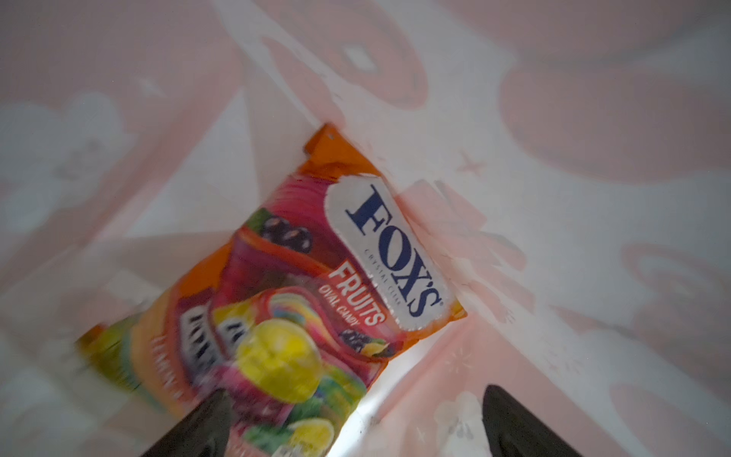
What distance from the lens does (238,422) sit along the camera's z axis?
15.4 centimetres

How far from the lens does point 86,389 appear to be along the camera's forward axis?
0.491ft

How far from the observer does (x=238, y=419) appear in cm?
15.4

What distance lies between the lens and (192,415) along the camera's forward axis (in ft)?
0.259

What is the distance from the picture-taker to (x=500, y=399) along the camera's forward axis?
0.082 m

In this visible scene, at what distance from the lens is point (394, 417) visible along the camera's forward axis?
20.4 cm

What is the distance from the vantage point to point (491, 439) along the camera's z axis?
0.086m

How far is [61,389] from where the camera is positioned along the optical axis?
0.479 ft

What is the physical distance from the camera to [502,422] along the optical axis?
3.10 inches
